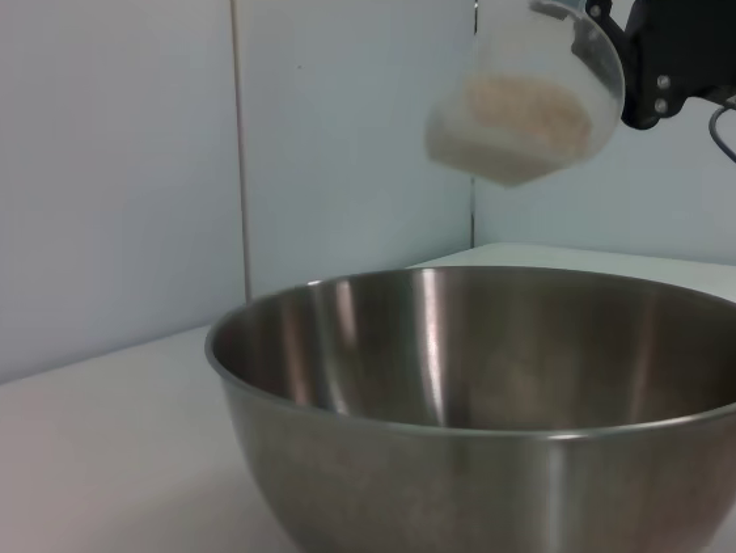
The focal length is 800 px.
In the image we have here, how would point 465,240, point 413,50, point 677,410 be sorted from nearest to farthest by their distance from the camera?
1. point 677,410
2. point 413,50
3. point 465,240

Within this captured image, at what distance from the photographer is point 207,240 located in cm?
66.2

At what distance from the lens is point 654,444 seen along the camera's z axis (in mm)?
215

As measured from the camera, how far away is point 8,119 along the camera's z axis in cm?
51.3

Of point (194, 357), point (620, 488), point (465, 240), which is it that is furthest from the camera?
point (465, 240)

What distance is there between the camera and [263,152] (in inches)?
27.28

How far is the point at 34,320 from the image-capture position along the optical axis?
21.80 inches

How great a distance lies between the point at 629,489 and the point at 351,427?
0.077m

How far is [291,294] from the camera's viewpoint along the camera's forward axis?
1.231 feet

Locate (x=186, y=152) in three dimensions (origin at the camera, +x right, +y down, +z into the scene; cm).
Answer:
(-14.2, -9.7, 62.8)

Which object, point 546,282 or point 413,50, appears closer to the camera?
point 546,282

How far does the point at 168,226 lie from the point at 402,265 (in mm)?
338

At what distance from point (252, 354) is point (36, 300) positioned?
0.279m

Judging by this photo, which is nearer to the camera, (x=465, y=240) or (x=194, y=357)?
(x=194, y=357)

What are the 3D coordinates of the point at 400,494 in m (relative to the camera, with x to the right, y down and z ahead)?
(0.009, 0.061, 0.224)

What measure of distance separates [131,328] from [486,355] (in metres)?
0.325

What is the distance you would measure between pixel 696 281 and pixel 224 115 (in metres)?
0.476

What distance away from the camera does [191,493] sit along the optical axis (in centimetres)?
37.6

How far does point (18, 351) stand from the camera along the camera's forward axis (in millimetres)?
549

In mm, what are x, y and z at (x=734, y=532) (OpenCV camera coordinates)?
(151, 106, 333)

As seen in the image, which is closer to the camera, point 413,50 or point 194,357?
point 194,357

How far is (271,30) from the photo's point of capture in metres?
0.674

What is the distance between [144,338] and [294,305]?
29.4 cm
